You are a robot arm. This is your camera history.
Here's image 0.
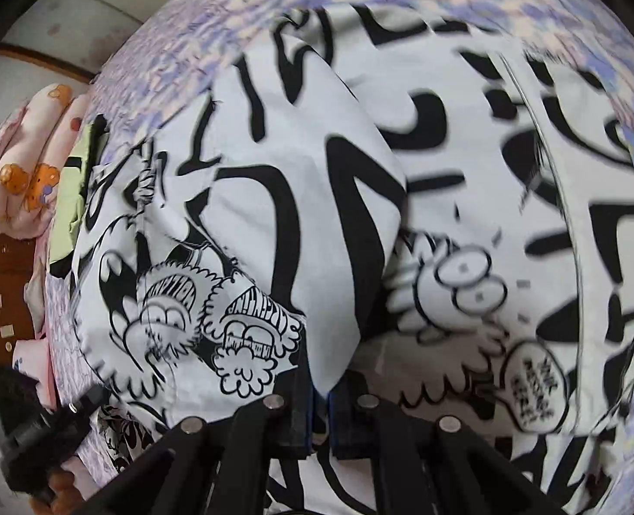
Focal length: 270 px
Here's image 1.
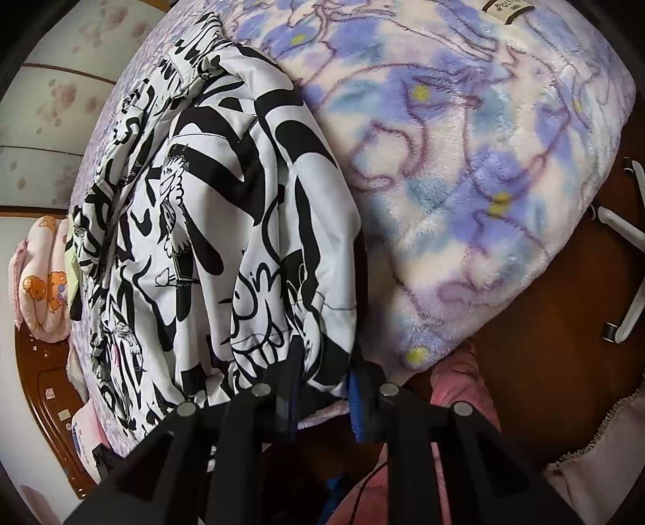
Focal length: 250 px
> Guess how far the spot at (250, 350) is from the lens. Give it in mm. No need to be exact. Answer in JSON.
{"value_mm": 127}
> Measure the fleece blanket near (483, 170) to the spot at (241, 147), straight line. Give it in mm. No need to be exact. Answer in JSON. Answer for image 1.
{"value_mm": 122}
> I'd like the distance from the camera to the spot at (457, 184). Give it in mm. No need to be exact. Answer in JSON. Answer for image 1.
{"value_mm": 97}
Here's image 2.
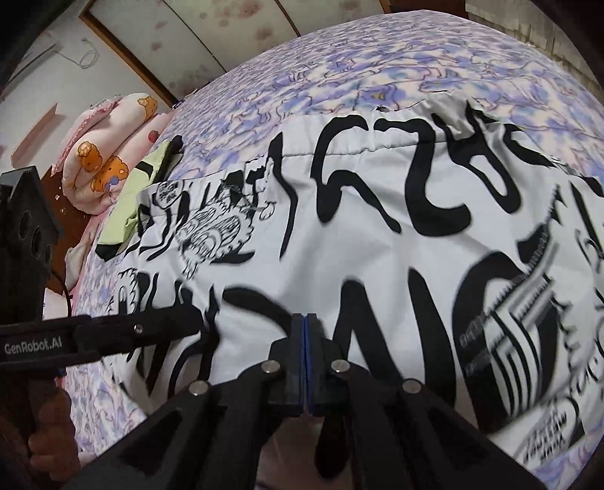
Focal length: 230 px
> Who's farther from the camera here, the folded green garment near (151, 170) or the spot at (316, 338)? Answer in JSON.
{"value": "folded green garment near (151, 170)"}
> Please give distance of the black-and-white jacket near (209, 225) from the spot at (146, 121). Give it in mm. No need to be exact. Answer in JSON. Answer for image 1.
{"value_mm": 309}
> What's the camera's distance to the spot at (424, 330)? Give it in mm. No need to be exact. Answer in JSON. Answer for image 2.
{"value_mm": 97}
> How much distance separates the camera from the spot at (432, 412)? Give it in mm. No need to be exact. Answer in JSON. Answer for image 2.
{"value_mm": 50}
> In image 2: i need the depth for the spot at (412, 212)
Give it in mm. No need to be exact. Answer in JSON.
{"value_mm": 124}
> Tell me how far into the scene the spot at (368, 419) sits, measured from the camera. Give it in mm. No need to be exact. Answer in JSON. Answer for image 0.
{"value_mm": 72}
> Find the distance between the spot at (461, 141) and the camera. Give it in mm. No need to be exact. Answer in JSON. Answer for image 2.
{"value_mm": 128}
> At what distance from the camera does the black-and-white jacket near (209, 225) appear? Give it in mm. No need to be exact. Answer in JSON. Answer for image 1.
{"value_mm": 113}
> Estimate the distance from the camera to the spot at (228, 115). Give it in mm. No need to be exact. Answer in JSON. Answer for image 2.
{"value_mm": 443}
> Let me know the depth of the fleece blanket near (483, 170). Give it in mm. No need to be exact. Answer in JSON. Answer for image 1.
{"value_mm": 91}
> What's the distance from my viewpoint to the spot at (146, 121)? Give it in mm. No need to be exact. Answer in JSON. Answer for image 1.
{"value_mm": 236}
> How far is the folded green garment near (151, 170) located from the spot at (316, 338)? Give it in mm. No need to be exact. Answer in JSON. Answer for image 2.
{"value_mm": 581}
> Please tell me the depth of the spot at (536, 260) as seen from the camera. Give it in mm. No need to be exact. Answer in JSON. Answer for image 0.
{"value_mm": 100}
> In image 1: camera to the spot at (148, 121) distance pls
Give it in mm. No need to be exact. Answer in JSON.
{"value_mm": 234}
